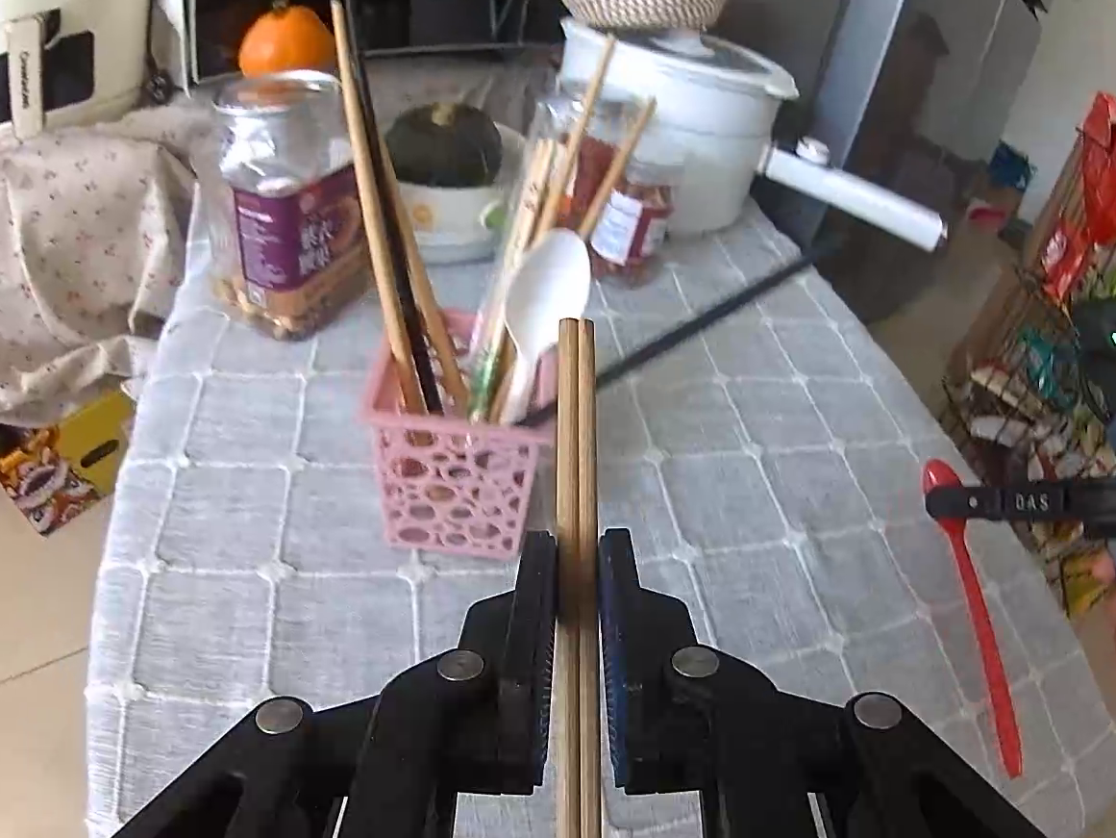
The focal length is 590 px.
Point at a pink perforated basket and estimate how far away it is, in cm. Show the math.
Position in the image: (454, 484)
Opposite edges: (373, 438), (531, 486)
Apparent span = √((531 − 373)² + (486 − 438)²) = 165 px
True span ≈ 7.2 cm
Depth = focal length × true span ÷ apparent span = 590 × 7.2 ÷ 165 = 25.7 cm
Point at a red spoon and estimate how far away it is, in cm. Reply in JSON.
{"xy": [999, 700], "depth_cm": 24.0}
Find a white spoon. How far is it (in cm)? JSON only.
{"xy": [550, 288], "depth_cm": 25.5}
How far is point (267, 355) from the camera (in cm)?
36.5
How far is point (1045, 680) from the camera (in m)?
0.267
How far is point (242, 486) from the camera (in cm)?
29.3
